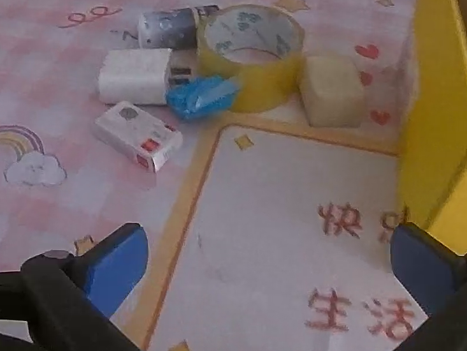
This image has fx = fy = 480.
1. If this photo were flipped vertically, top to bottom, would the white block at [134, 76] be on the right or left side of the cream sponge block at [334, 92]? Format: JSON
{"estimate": "left"}
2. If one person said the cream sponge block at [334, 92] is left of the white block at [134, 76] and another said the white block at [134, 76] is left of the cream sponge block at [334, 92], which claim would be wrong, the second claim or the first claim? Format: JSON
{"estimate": "the first claim"}
